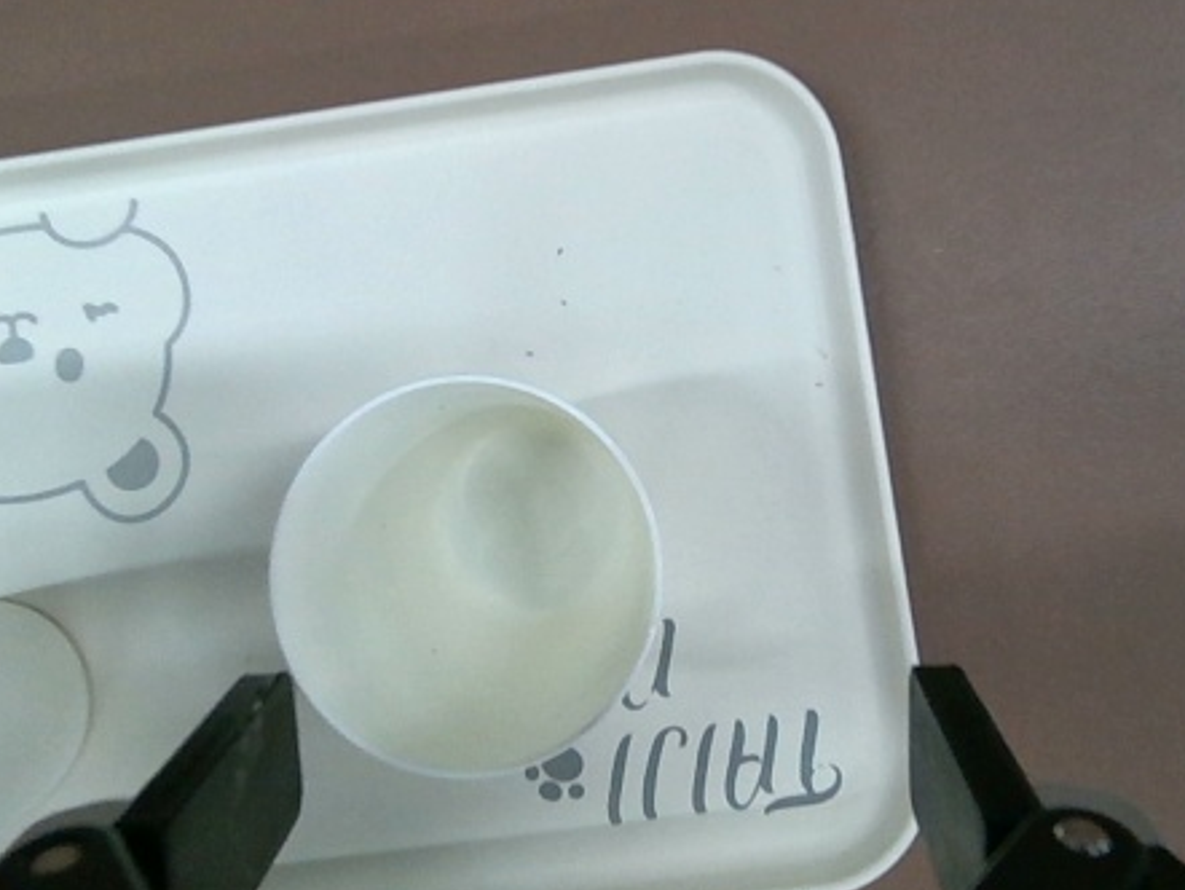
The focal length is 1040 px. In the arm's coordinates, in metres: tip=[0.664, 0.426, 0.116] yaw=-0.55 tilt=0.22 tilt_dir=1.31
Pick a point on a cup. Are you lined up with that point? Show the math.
Cup: pixel (465, 575)
Where the gripper would land: (634, 620)
Gap right in the image ≈ -0.052 m
Gap up in the image ≈ -0.001 m
Image right, in the arm's axes = (cos(yaw), sin(yaw)) = (cos(-0.55), sin(-0.55)) = (0.853, -0.523)
Image up, in the arm's axes = (-sin(yaw), cos(yaw)) = (0.523, 0.853)
Move = gap right × image right + gap up × image up = -0.052 × (0.853, -0.523) + (-0.001) × (0.523, 0.853) = (-0.045, 0.026) m
Goal = tip + move = (0.664, 0.426) + (-0.045, 0.026) = (0.619, 0.452) m
Distance to move = √((-0.045)² + 0.026²) = 0.052 m
Lined up (within 0.02 m)? 0.052 ≥ 0.02, so no
